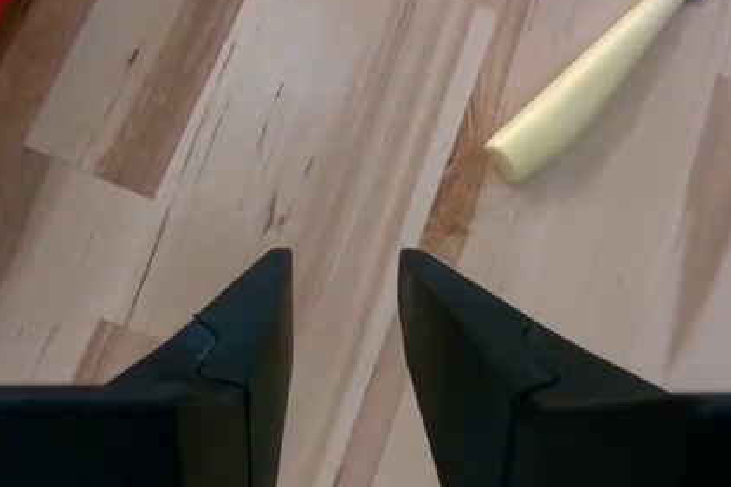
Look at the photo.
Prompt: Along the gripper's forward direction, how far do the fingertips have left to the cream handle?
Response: About 9.4 centimeters.

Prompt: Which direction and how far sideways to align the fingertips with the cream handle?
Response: Right by 7.9 centimeters.

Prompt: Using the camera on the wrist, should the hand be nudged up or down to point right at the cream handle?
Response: Up.

